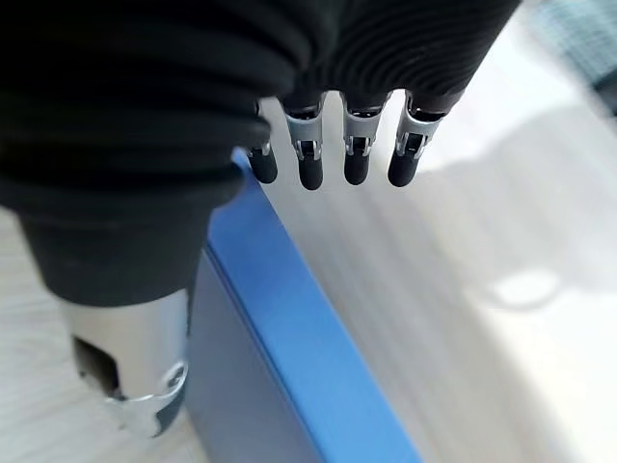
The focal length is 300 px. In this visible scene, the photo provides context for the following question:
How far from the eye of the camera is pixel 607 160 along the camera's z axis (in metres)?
0.181

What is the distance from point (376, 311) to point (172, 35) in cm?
24.4

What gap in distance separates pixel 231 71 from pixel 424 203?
8.22 inches

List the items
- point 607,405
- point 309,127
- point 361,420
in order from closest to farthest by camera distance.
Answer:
1. point 361,420
2. point 309,127
3. point 607,405

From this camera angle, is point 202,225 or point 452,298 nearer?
point 202,225

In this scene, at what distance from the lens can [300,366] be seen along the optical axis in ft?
0.374

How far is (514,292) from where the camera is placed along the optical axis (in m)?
0.207

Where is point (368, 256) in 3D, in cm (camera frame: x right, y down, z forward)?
(6.2, 0.8, 25.3)

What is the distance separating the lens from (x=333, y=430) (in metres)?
0.108

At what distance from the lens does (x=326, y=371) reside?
117 mm

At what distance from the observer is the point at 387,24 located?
6.2 centimetres

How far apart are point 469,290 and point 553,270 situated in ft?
0.163

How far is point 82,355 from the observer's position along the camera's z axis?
6.6cm

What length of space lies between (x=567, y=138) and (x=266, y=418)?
0.775 ft

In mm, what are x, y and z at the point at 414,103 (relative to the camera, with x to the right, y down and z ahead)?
(41, -49, 104)

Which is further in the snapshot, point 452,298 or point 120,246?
point 452,298

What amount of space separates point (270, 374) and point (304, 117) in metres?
0.106

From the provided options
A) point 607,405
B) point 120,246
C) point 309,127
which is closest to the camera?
point 120,246

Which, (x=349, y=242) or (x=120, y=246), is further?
(x=349, y=242)

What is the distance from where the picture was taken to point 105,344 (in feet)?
0.215

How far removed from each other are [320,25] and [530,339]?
0.240 meters

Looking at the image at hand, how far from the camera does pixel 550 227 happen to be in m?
0.193

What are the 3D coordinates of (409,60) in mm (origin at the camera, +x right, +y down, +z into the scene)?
(28, -45, 74)
